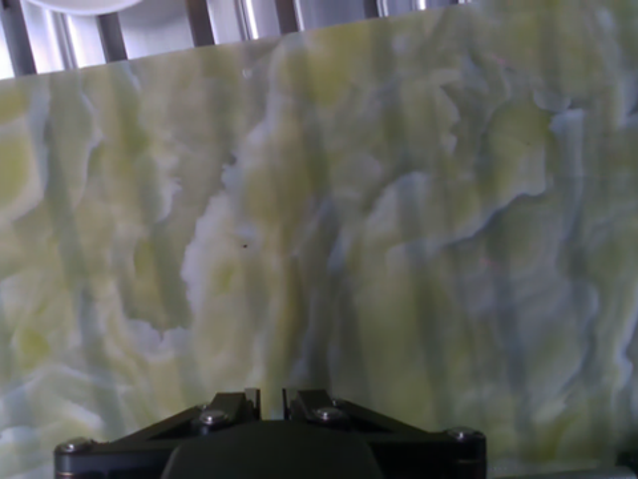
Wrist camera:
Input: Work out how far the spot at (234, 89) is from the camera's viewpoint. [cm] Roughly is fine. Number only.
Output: 27
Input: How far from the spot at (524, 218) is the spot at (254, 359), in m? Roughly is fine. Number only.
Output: 0.15
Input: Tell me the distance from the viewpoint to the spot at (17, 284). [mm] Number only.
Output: 268
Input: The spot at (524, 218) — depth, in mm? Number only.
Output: 304
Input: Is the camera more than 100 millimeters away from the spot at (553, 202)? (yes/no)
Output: Yes.
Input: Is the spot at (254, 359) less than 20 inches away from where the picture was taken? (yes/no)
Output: Yes.
